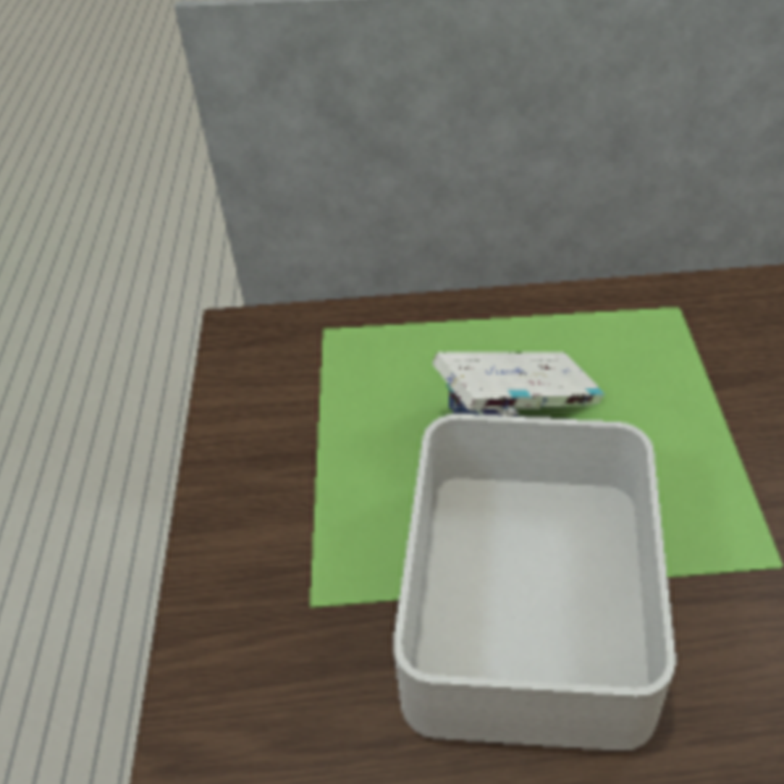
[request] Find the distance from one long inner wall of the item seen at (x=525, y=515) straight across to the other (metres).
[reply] 0.205 metres
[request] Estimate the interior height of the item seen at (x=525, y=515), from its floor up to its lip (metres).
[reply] 0.093 metres
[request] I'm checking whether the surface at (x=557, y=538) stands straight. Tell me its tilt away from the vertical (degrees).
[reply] 90 deg
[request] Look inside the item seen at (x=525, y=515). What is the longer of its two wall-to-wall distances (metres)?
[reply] 0.258 metres
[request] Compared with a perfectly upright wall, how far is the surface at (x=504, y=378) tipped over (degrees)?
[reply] 63 deg
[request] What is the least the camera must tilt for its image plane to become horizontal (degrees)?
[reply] 44 deg
